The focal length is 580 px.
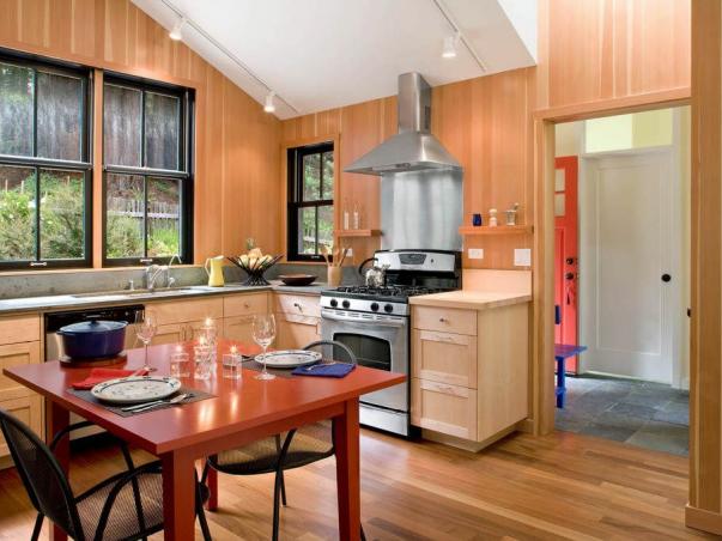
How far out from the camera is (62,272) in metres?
4.03

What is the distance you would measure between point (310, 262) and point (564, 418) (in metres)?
2.50

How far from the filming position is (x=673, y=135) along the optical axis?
519 centimetres

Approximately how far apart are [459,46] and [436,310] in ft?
5.77

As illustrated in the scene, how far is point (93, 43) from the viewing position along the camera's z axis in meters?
4.15

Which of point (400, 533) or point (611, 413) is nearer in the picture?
point (400, 533)

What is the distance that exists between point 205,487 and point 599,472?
231 centimetres

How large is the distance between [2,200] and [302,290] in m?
2.13

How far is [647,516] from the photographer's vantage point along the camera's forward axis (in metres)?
2.77

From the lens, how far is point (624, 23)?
352cm

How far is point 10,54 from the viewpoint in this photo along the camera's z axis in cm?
381

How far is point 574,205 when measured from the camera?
18.5 ft

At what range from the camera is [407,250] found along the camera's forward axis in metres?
4.51

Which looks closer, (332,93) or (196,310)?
(196,310)

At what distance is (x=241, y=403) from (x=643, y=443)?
3.05 m

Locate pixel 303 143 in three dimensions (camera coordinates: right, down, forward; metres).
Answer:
(-0.53, -1.17, 5.33)

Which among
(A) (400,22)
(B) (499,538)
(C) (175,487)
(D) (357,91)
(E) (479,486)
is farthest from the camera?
(D) (357,91)

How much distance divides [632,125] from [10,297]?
5323mm

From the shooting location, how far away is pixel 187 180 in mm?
4837

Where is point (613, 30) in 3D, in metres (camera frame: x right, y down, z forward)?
(1.53, -1.46, 3.56)

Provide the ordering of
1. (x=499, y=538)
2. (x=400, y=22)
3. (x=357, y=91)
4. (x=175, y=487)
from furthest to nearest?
(x=357, y=91) → (x=400, y=22) → (x=499, y=538) → (x=175, y=487)

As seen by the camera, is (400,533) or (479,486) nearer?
(400,533)

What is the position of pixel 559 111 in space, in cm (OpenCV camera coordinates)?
(127, -102, 375)
